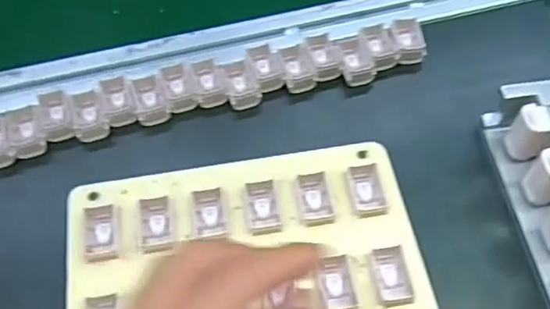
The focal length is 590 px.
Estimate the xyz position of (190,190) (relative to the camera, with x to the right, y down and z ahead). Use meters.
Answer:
(-0.051, 0.022, 0.355)

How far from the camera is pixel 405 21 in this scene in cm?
44.9

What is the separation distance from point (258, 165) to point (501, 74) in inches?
8.02

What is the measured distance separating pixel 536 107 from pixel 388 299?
151 mm

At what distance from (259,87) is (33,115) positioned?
15.8 cm

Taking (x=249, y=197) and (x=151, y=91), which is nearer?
(x=249, y=197)

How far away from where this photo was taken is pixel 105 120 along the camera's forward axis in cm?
40.2

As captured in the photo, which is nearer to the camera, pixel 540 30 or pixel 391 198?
pixel 391 198

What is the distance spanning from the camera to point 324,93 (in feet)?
1.44

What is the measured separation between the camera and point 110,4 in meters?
0.94

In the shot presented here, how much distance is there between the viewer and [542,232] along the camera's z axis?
357mm

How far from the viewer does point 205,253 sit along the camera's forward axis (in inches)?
8.98

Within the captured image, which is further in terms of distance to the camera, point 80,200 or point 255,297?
point 80,200

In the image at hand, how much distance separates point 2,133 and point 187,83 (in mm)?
131

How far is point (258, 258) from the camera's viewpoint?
9.14 inches

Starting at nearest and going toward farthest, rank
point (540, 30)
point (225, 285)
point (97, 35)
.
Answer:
point (225, 285) < point (540, 30) < point (97, 35)

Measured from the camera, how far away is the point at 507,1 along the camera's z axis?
1.551 feet

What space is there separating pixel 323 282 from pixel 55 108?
0.22 m

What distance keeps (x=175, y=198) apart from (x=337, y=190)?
3.86 inches

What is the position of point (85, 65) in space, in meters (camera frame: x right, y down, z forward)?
(-0.143, -0.067, 0.441)

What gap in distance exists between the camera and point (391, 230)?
1.130ft

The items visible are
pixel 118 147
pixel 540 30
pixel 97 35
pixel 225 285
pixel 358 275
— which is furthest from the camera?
pixel 97 35

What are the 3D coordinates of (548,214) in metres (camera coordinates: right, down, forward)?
(0.168, 0.037, 0.361)
